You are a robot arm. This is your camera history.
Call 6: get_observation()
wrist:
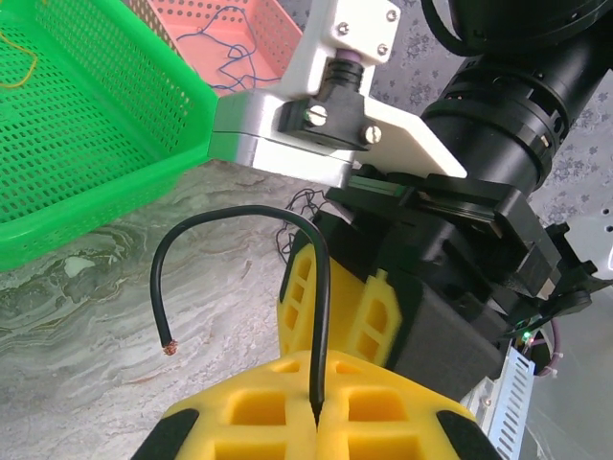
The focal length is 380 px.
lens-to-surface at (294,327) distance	17 cm
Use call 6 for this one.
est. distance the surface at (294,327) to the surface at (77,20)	43 cm
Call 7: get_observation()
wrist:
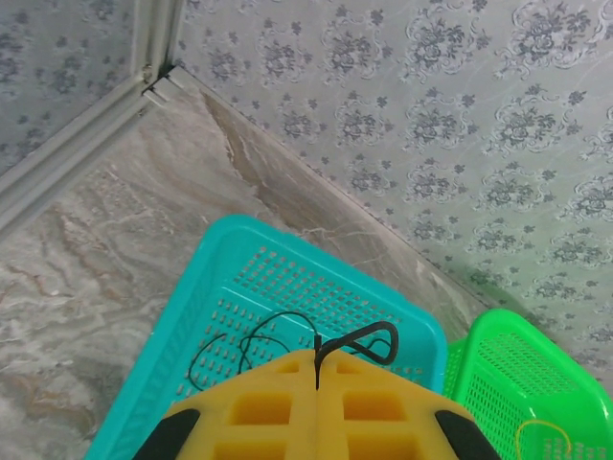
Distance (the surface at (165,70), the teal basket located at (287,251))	32 cm
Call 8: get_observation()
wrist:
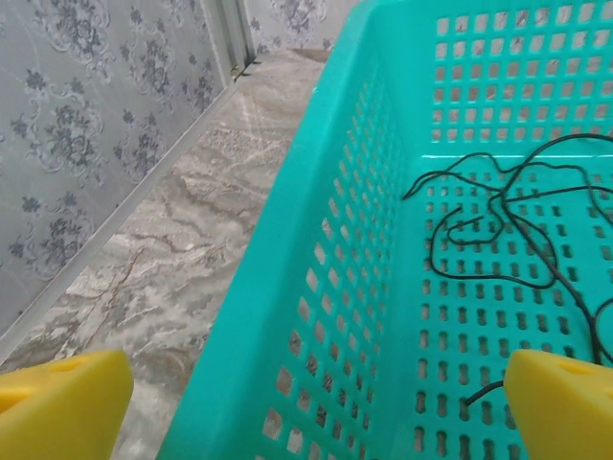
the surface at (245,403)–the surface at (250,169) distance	23 cm
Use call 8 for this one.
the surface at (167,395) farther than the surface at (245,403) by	11 cm
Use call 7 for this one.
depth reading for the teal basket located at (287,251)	34 cm
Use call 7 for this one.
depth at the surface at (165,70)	49 cm
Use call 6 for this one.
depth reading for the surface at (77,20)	40 cm
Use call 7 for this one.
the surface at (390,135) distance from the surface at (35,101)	36 cm
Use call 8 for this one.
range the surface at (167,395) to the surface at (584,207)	24 cm
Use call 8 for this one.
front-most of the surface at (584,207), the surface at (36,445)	the surface at (36,445)
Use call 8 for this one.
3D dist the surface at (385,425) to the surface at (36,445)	12 cm
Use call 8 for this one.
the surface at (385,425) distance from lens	15 cm
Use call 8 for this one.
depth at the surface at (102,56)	30 cm
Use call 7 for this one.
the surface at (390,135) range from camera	43 cm
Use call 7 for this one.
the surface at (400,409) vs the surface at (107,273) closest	the surface at (400,409)
